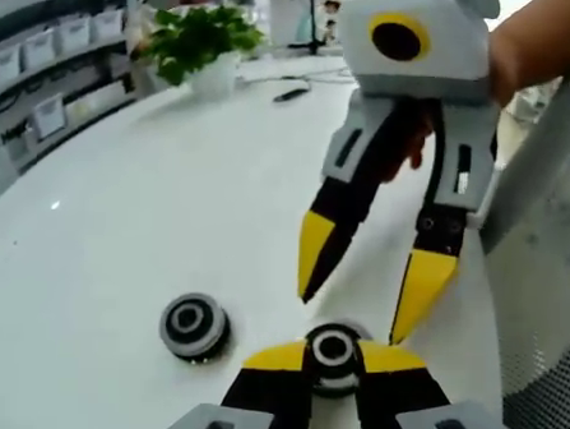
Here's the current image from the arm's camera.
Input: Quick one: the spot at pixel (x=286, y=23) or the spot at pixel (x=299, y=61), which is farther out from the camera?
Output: spot at pixel (x=286, y=23)
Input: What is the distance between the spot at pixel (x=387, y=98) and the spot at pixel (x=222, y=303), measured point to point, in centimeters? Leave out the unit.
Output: 16.4
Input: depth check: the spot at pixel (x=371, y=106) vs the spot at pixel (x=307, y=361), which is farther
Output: spot at pixel (x=371, y=106)
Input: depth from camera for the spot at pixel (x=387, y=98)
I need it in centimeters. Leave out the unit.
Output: 13.9
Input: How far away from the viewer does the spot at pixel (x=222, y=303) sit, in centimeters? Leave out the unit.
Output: 17.0
